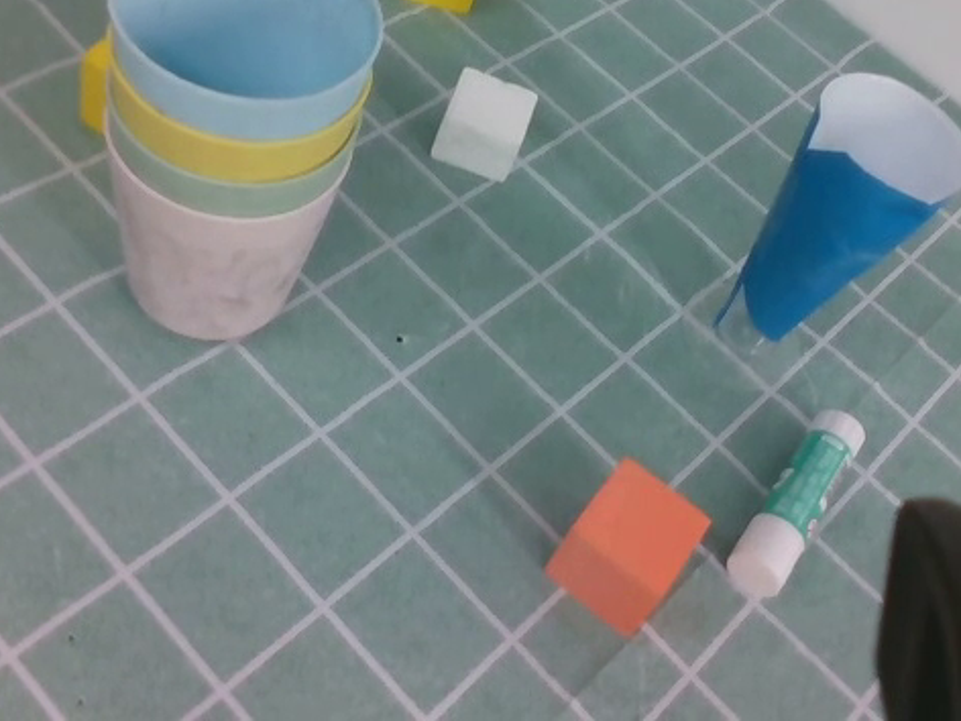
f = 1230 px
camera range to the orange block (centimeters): 39.1
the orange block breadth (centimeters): 3.6
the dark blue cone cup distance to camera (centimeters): 41.7
